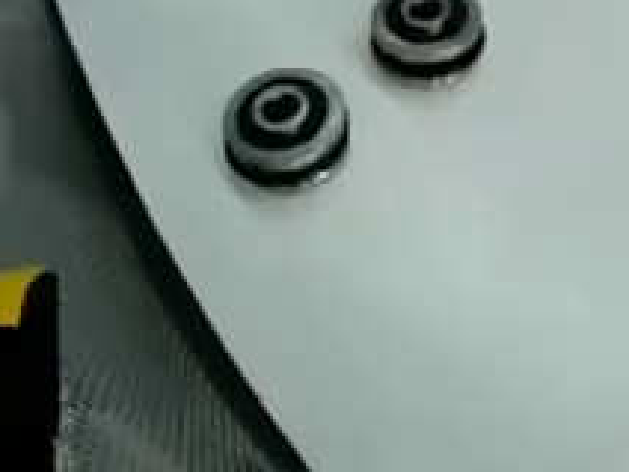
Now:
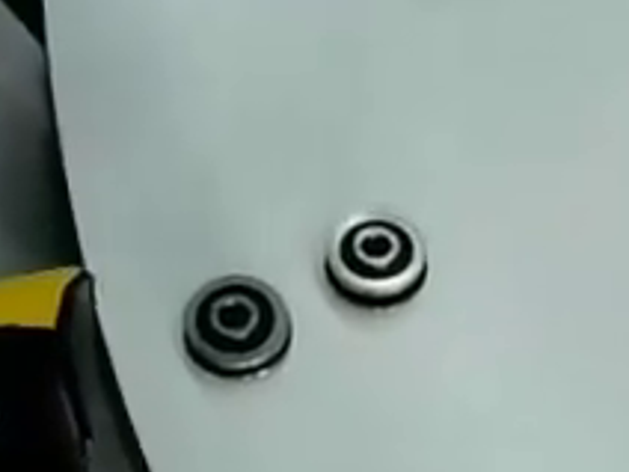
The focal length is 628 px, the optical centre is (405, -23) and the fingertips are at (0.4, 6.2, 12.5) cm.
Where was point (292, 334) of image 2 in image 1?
[349, 121]
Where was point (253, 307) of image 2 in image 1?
[301, 96]
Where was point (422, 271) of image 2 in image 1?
[479, 35]
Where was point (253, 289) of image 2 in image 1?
[298, 78]
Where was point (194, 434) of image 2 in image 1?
[246, 263]
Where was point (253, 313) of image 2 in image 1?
[302, 102]
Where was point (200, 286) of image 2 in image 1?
[236, 90]
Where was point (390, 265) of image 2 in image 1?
[443, 28]
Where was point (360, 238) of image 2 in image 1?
[406, 5]
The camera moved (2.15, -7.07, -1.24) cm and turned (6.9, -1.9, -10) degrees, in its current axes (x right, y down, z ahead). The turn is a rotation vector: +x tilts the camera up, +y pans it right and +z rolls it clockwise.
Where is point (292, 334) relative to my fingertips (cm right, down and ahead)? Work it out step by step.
Same point in image 1: (349, 121)
Lens distortion: too large to triangulate
Depth by eye ≈ 22.5 cm
Right of the camera ≈ -4.6 cm
Down from the camera ≈ 14.6 cm
From the fingertips = (right, down, depth) − fingertips = (-4.6, 14.6, 22.5) − (0.4, 6.2, 12.5) = (-5.0, 8.4, 10.0) cm
Between the fingers? no
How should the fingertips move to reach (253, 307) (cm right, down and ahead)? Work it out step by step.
Same point in image 1: (301, 96)
Lens distortion: too large to triangulate
Depth by eye ≈ 21.7 cm
Right of the camera ≈ -6.0 cm
Down from the camera ≈ 12.9 cm
From the fingertips = (right, down, depth) − fingertips = (-6.0, 12.9, 21.7) − (0.4, 6.2, 12.5) = (-6.4, 6.7, 9.2) cm
Between the fingers? no
